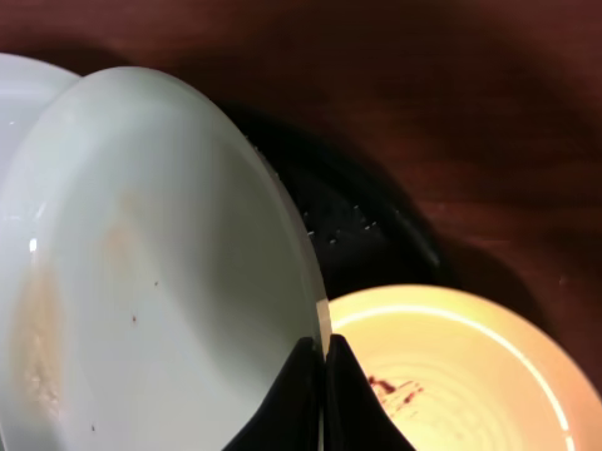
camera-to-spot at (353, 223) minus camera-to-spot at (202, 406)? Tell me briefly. 9.9 cm, approximately.
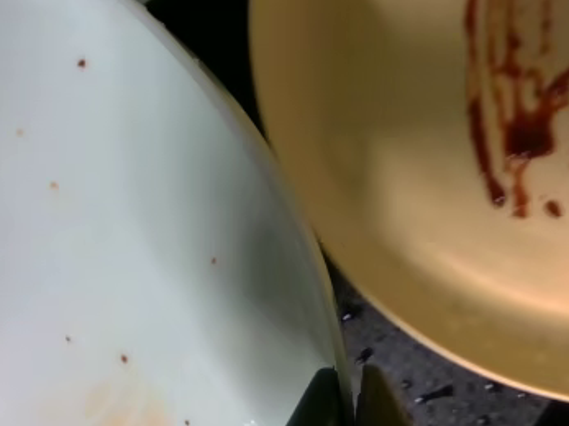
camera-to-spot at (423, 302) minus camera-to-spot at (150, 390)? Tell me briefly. 2.3 cm, approximately.
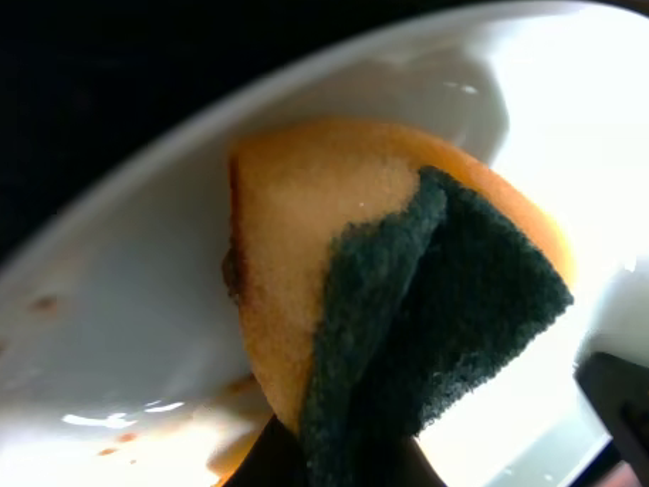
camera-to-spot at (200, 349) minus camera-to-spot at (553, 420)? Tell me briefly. -7.5 cm, approximately.
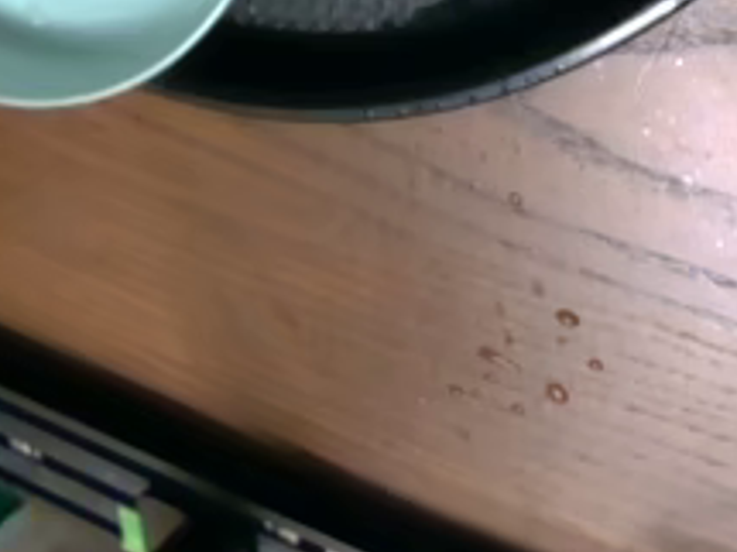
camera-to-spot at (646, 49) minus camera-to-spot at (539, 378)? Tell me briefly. -6.8 cm, approximately.
